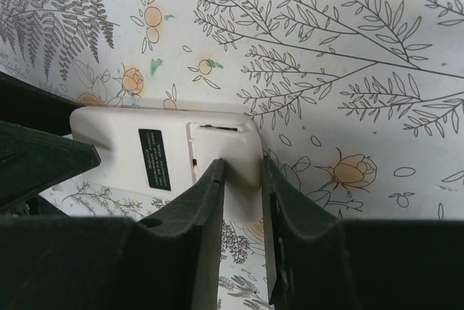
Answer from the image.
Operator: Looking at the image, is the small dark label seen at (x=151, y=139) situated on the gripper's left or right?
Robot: Left
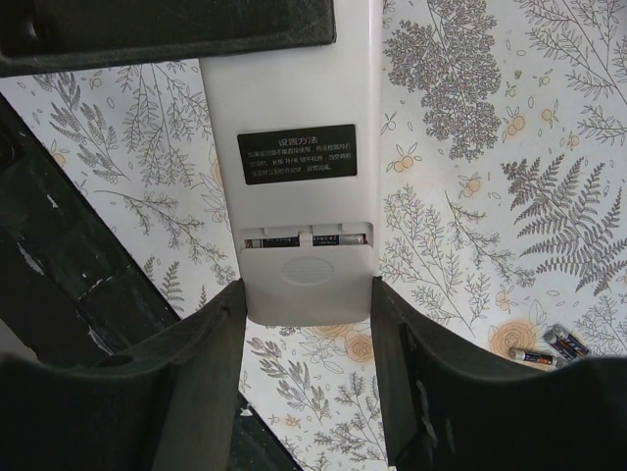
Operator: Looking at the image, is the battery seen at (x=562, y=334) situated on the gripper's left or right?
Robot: Right
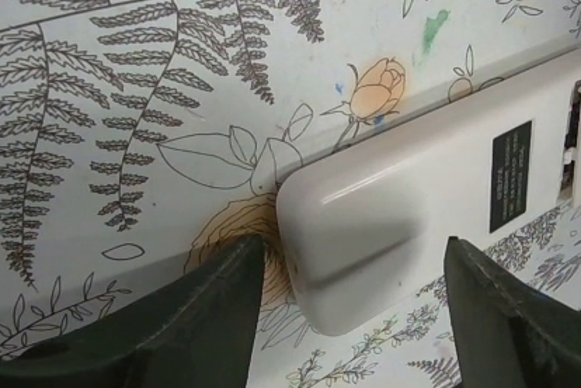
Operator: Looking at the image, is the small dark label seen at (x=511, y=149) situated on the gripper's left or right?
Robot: Right
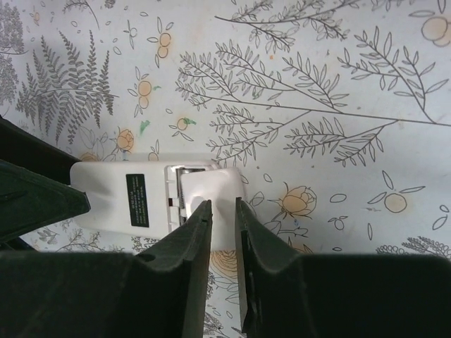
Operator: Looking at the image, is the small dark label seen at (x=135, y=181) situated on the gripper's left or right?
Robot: Left
